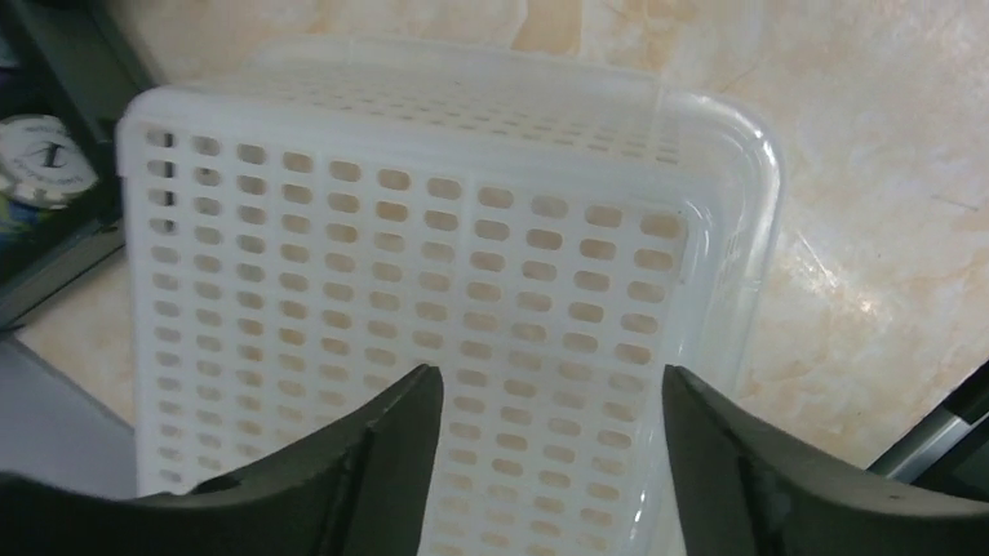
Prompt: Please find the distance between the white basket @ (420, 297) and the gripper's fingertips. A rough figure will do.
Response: 5 centimeters

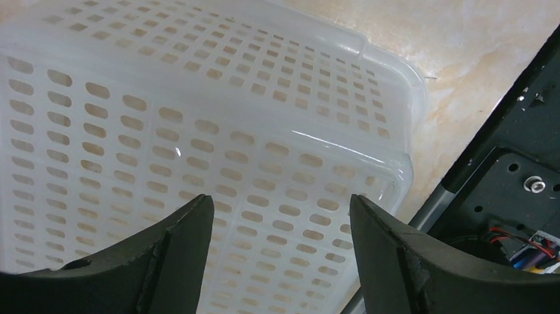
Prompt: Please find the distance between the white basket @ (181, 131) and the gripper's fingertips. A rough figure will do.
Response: 5 centimeters

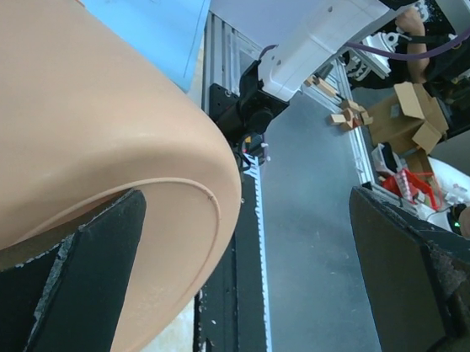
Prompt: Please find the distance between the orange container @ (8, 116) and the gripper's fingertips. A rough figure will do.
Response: 9 centimeters

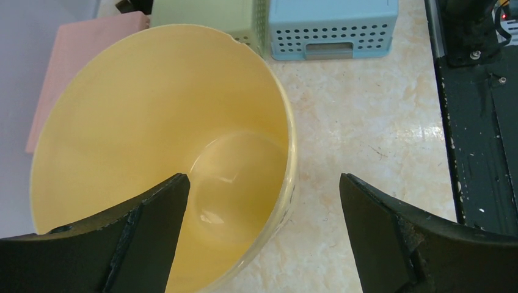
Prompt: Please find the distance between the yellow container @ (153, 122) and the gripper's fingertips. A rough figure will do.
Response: 24 centimeters

